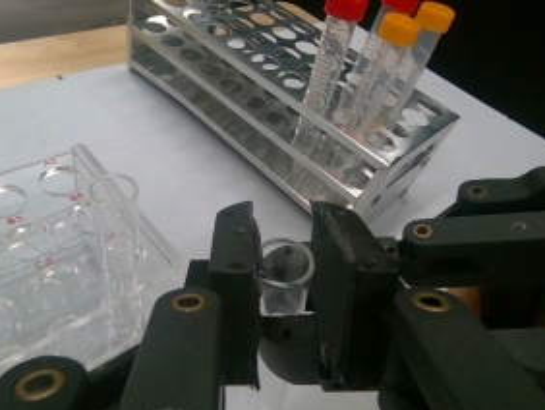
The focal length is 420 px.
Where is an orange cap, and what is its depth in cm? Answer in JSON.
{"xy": [401, 28], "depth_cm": 22.5}
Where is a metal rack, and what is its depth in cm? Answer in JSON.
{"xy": [223, 53], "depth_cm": 28.0}
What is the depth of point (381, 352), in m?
0.081
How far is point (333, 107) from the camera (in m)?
0.259
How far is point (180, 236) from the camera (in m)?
0.262
